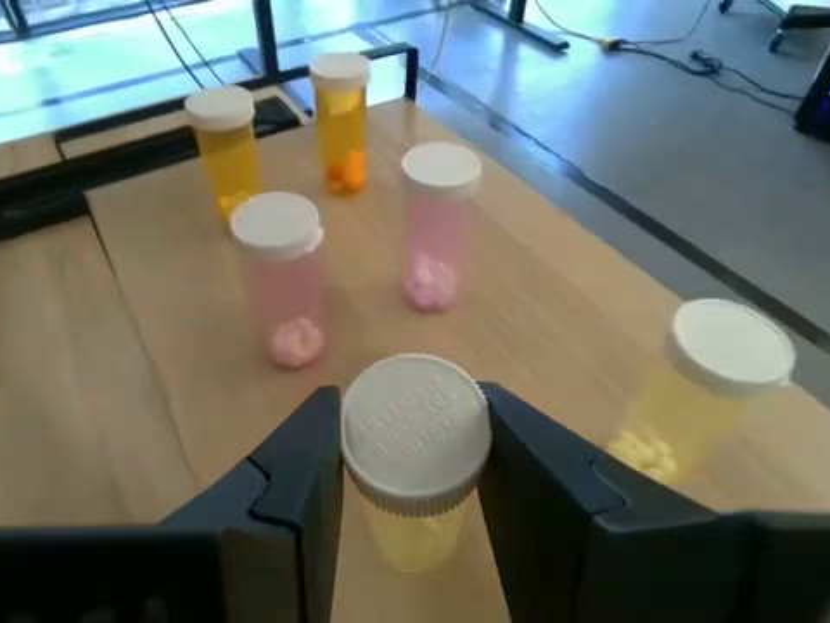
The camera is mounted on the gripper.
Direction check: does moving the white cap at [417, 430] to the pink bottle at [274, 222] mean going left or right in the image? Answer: left
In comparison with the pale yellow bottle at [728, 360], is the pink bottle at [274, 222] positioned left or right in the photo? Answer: left
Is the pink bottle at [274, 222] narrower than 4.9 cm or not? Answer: yes
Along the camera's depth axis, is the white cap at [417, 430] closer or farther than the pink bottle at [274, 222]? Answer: closer
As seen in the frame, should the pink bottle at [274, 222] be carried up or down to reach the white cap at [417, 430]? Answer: down
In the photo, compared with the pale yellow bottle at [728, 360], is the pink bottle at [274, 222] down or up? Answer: up
